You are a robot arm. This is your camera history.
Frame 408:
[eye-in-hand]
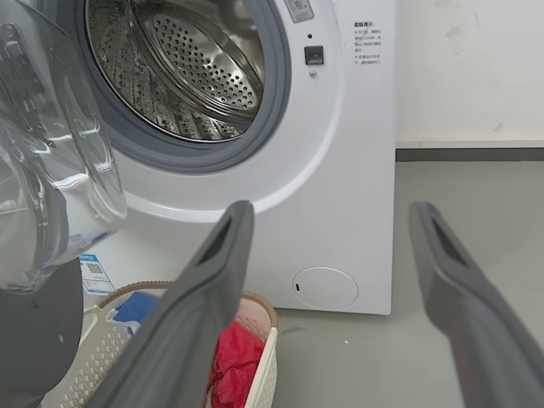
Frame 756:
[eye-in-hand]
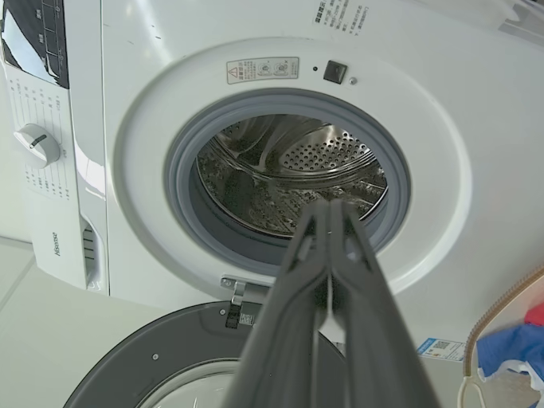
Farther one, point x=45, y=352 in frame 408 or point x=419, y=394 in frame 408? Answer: Point x=419, y=394 in frame 408 is the more distant one.
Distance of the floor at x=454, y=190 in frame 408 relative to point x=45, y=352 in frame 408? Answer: 939 mm or so.
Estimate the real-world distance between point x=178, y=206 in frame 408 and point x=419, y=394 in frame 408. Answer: Around 477 mm.
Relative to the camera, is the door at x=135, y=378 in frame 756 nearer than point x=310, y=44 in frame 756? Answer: No.
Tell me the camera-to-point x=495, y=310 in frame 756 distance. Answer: Point x=495, y=310 in frame 756 sits about 547 mm away.
